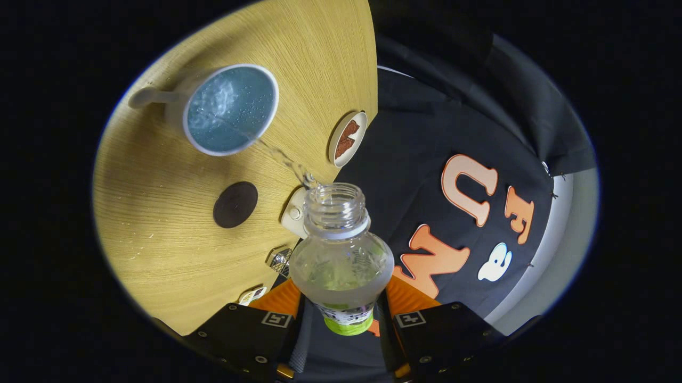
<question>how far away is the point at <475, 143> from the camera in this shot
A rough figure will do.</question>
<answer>About 67 centimeters</answer>
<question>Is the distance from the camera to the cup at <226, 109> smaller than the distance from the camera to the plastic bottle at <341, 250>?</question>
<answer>Nope</answer>
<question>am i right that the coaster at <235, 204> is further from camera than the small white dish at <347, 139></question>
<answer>Nope</answer>
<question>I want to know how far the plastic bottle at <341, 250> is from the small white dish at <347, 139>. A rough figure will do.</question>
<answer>About 51 centimeters</answer>
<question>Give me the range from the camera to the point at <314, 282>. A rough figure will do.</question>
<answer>About 9 centimeters</answer>
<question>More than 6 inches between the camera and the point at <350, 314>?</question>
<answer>Nope</answer>
